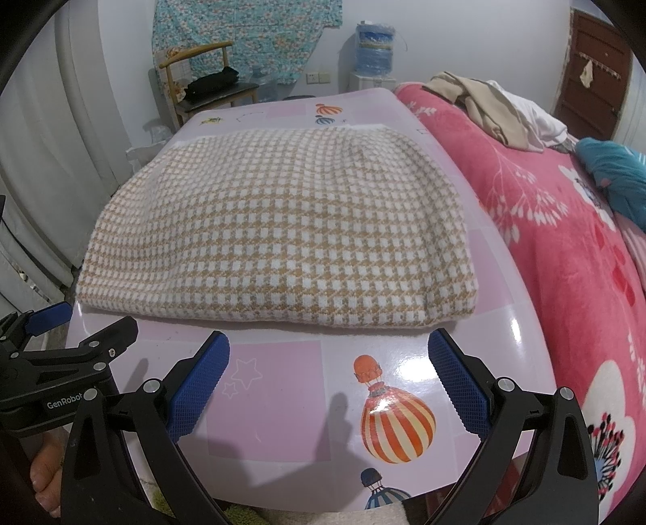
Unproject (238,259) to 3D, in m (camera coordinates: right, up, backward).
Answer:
(-0.076, 0.005, -0.193)

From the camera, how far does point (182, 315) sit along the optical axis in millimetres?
191

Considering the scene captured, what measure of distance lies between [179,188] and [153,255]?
0.079 meters

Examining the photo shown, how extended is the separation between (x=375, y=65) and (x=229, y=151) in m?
1.494

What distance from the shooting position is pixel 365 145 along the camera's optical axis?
269 mm

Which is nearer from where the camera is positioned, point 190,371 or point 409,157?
point 190,371

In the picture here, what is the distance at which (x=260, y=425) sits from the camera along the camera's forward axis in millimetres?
152

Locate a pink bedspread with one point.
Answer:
(565, 250)

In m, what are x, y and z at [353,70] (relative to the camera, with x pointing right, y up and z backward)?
(0.161, 1.353, -1.329)

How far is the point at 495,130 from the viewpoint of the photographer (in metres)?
0.364

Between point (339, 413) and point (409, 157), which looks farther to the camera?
point (409, 157)

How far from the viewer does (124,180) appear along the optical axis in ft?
3.725

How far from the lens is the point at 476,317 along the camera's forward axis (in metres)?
0.191

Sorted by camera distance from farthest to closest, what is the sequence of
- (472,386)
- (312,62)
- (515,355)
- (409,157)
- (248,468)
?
(312,62), (409,157), (515,355), (248,468), (472,386)

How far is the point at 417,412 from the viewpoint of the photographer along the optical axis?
159 millimetres

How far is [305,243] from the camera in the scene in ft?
0.661

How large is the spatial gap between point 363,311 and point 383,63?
1649 millimetres

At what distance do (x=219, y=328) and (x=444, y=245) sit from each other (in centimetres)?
20.9
